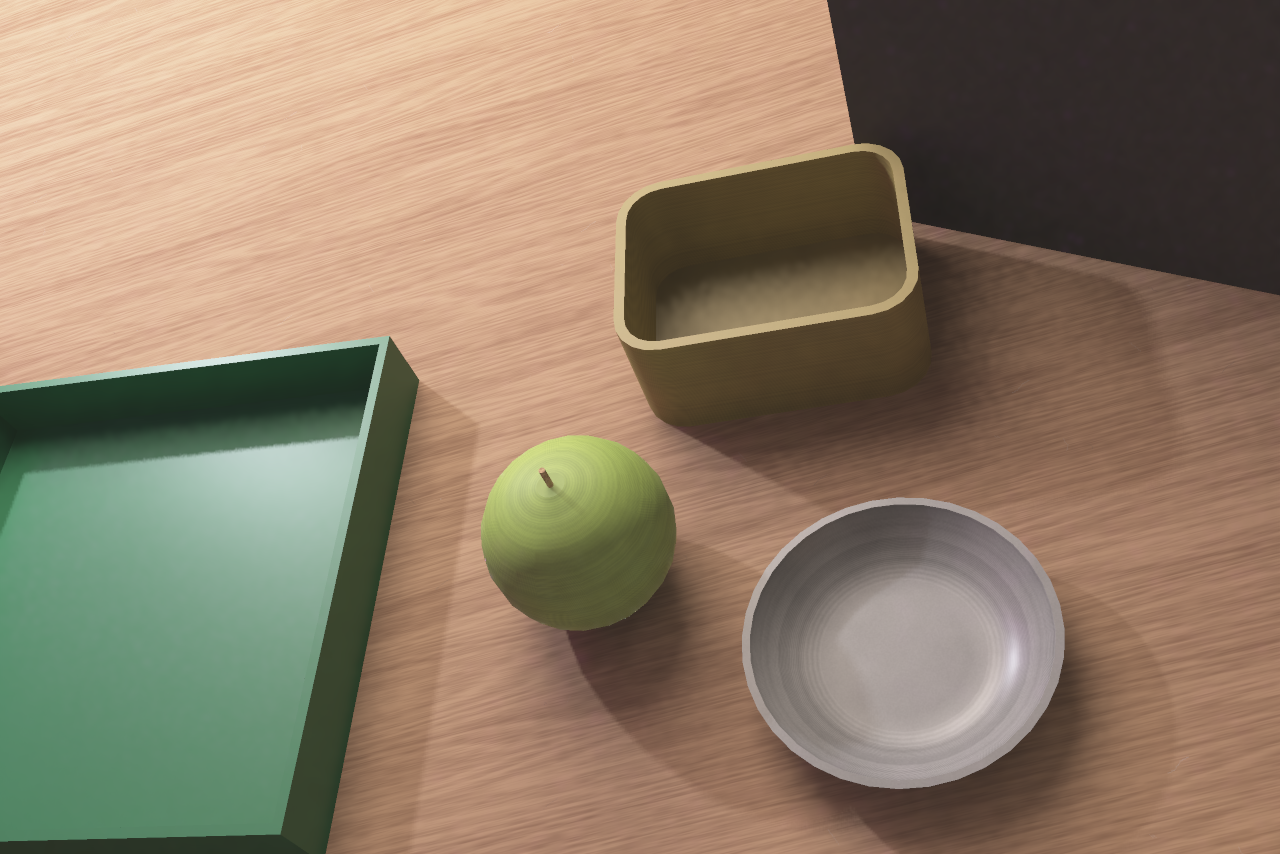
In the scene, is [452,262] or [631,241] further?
[452,262]

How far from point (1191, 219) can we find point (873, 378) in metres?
0.139

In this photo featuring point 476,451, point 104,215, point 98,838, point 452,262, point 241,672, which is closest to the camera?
point 98,838

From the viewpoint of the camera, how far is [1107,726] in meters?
0.459

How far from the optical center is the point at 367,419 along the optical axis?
23.11 inches

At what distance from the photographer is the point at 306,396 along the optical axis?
65.1 centimetres

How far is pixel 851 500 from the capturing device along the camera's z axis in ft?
1.765

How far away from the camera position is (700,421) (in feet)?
1.896

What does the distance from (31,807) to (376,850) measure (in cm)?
16.2

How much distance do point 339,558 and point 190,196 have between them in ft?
1.068

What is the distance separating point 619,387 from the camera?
60.4 cm

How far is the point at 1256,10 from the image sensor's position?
1.441ft

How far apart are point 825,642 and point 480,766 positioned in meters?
0.142

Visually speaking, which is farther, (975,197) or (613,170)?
(613,170)

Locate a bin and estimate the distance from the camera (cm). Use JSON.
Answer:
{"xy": [767, 273], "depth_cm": 61.5}

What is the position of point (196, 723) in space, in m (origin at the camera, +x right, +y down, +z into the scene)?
(-0.186, 0.125, 0.558)

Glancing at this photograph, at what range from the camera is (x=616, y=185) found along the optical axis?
68.1cm

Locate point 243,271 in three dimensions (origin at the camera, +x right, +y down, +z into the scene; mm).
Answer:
(-216, -85, 722)
